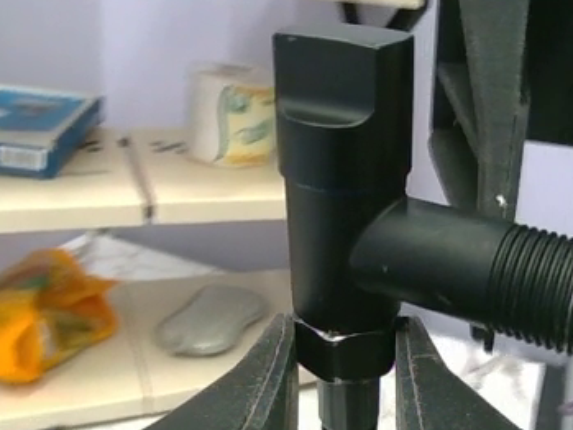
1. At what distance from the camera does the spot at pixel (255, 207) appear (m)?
The depth is 0.610 m.
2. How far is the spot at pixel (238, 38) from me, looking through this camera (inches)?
Estimated at 34.9 in.
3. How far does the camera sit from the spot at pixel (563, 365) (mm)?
Its depth is about 791 mm.
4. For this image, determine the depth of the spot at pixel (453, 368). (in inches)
That's 30.4 in.
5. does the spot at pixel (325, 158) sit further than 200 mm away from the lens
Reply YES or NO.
NO
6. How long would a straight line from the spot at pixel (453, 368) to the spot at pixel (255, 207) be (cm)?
About 34.7 cm apart.
